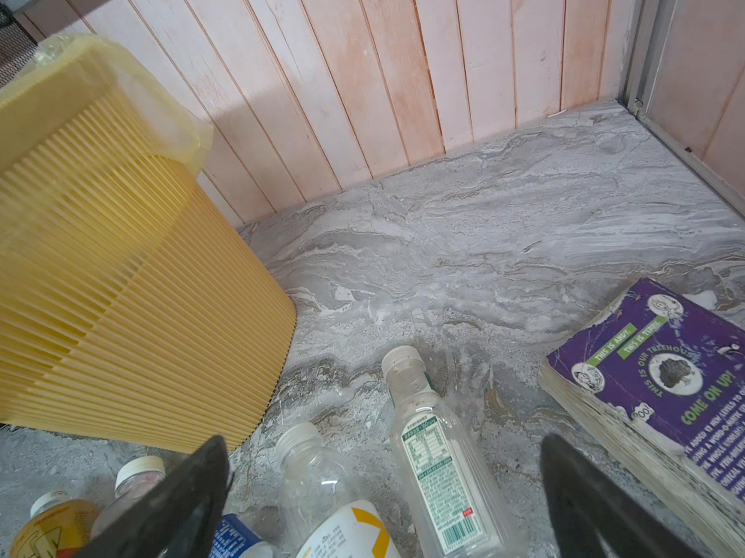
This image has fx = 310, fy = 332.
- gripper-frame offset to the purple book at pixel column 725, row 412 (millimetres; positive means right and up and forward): 225, -80, 80
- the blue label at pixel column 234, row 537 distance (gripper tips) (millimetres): 237
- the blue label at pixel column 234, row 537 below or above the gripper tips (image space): below
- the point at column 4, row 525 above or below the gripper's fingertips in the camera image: below
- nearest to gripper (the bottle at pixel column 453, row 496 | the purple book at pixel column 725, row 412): bottle
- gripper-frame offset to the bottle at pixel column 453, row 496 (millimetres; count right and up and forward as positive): 46, -121, 56
